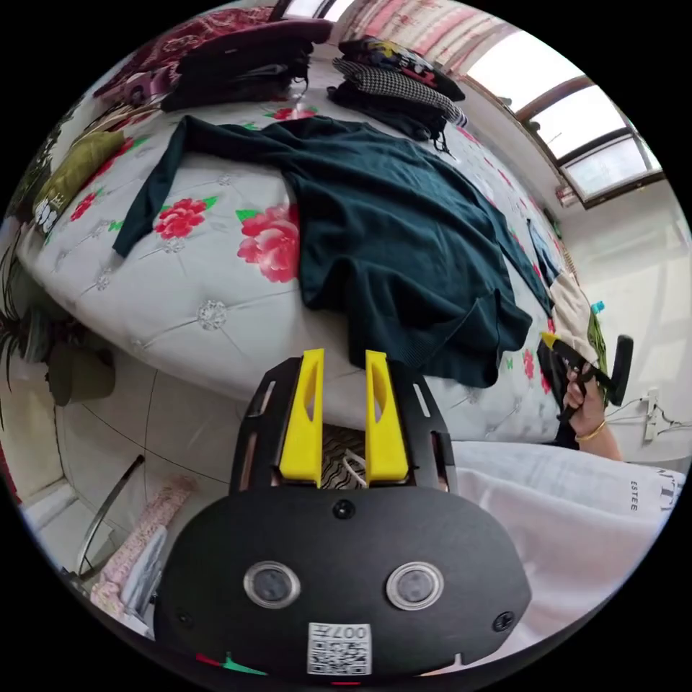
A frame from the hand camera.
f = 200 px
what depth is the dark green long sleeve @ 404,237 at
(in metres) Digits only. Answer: 0.336
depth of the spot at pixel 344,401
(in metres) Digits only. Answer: 0.269
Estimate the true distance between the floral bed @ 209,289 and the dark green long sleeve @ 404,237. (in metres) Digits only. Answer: 0.335
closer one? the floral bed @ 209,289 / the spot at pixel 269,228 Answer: floral bed @ 209,289
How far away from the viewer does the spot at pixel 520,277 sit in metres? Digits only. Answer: 0.558
